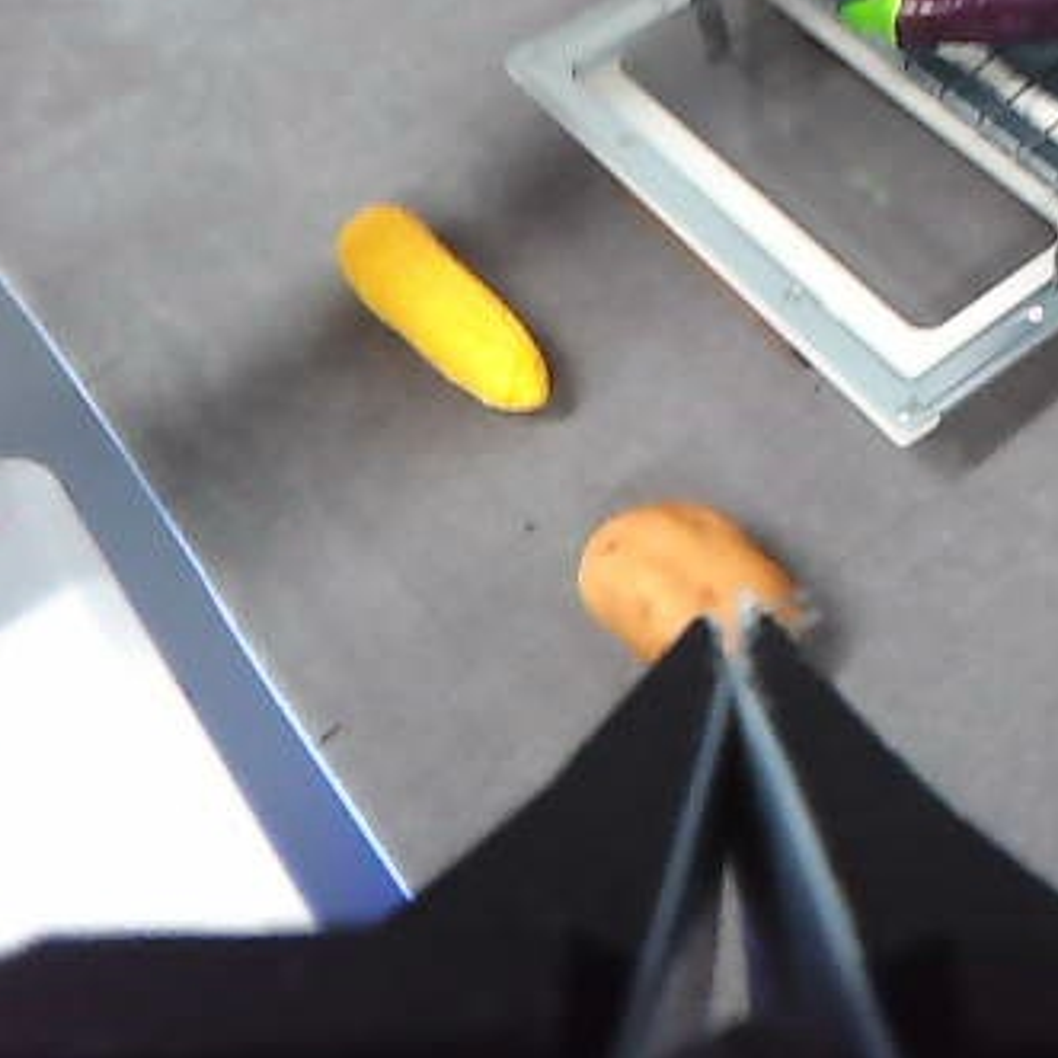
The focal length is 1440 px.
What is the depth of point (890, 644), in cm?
57.0
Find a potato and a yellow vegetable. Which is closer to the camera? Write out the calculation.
Potato: pixel (666, 567), depth ≈ 53.5 cm
Yellow vegetable: pixel (426, 295), depth ≈ 63.5 cm
Comparison: 53.5 < 63.5
Answer: potato
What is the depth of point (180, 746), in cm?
56.4
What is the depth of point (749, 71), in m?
0.743
